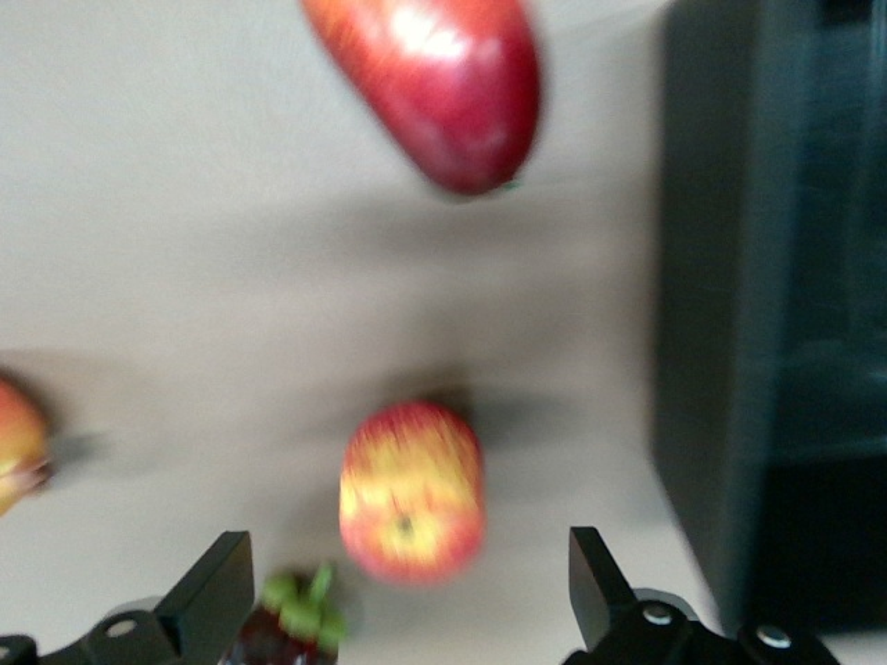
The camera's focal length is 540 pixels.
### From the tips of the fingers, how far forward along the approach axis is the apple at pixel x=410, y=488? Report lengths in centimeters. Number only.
5.1

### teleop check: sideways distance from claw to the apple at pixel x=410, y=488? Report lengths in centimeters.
0.5 to the left

